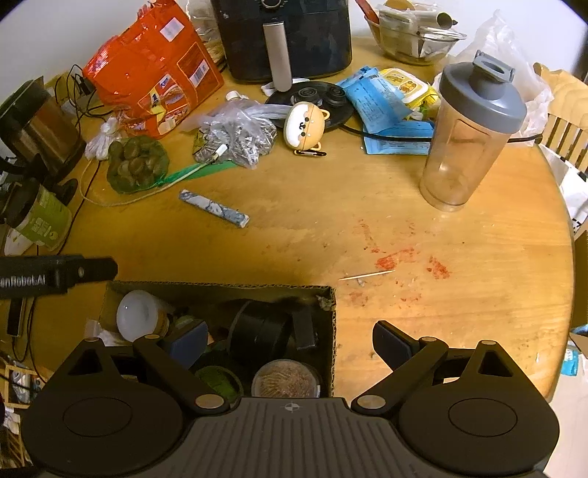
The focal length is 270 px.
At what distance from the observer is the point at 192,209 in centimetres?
35.9

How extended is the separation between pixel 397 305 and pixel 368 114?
270 millimetres

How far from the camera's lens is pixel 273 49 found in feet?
1.113

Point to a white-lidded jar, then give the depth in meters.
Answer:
(137,316), 0.233 meters

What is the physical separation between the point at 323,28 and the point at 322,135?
0.231 m

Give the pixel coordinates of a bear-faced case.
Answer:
(304, 124)

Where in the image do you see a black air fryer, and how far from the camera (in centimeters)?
[283,33], 31.8 centimeters

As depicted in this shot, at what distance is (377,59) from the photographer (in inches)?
18.92

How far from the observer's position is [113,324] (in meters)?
0.234

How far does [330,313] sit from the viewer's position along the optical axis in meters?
0.209

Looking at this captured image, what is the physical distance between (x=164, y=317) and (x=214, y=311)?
0.055 meters

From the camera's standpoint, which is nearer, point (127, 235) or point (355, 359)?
point (355, 359)

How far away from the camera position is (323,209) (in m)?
0.331

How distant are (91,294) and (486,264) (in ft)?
1.766

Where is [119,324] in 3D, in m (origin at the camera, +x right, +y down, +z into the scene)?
(-0.171, 0.067, 0.231)

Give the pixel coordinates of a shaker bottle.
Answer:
(470,135)

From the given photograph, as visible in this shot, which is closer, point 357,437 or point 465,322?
point 357,437

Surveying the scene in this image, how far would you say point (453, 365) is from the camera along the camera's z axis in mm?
78

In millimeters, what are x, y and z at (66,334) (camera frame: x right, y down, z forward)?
(-350, 120, 312)

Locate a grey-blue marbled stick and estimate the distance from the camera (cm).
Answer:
[213, 207], 34.2 cm

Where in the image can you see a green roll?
(217,382)

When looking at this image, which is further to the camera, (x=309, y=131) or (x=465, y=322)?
(x=309, y=131)

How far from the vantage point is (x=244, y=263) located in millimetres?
316
